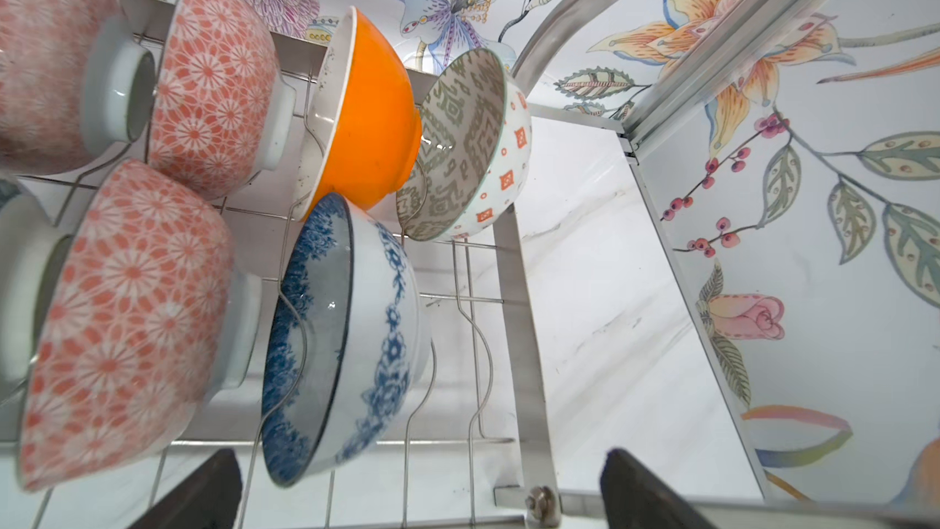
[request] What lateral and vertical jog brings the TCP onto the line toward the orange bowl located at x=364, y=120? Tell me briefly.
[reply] Approximately 3 centimetres left and 7 centimetres up.
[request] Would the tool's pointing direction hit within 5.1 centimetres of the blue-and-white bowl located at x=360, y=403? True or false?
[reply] true
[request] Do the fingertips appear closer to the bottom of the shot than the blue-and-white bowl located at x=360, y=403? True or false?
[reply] True.
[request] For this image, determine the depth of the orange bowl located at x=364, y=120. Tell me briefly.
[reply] Depth: 18 centimetres.
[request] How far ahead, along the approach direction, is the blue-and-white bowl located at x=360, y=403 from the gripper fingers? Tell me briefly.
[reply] About 3 centimetres.
